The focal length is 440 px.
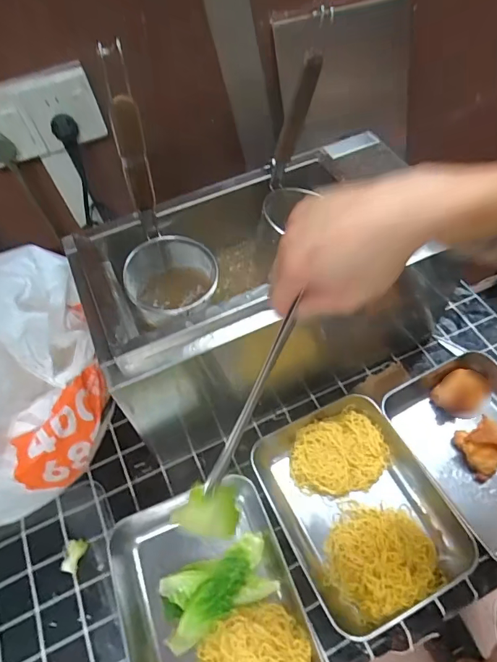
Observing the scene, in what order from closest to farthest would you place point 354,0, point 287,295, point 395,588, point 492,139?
point 287,295, point 395,588, point 354,0, point 492,139

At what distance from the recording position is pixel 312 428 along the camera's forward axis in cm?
62.9

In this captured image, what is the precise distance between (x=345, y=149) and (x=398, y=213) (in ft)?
1.345

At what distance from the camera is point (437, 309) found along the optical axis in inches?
31.23

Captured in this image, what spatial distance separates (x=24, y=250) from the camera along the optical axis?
0.607m

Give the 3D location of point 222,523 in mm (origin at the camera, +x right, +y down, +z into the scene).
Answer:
(-24, 179, 409)

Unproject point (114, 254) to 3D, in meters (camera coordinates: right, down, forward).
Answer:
(-0.180, -0.103, 0.594)

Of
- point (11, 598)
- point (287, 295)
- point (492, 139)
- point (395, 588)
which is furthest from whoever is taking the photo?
point (492, 139)

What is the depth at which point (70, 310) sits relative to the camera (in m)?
0.637

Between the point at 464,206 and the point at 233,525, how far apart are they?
333mm

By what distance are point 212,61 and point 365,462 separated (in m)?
0.604

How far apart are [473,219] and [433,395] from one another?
0.431 m

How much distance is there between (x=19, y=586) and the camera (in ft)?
1.869

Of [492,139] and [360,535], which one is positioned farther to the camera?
[492,139]

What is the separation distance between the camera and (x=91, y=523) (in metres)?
0.605

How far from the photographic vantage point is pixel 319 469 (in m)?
0.597

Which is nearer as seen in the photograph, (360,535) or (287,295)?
(287,295)

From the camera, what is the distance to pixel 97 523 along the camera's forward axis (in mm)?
606

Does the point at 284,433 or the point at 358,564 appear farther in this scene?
the point at 284,433

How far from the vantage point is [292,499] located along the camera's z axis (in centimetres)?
60.4

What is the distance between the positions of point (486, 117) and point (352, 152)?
1.867ft

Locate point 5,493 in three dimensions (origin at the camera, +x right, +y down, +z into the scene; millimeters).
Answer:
(-313, 210, 571)

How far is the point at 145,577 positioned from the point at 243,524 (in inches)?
5.58
